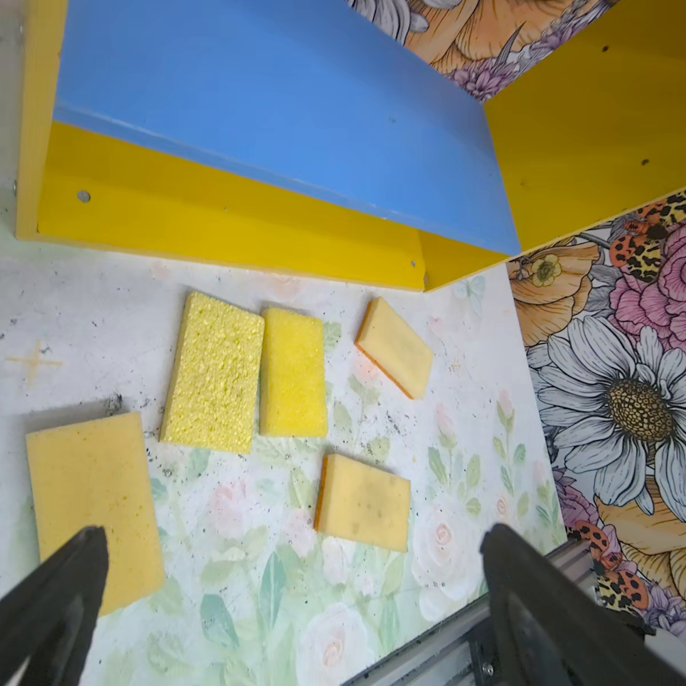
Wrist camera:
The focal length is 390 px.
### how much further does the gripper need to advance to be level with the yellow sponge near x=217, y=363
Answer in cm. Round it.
23 cm

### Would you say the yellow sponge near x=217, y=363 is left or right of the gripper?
left

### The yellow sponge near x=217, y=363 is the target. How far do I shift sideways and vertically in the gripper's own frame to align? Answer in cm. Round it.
left: 7 cm and down: 9 cm

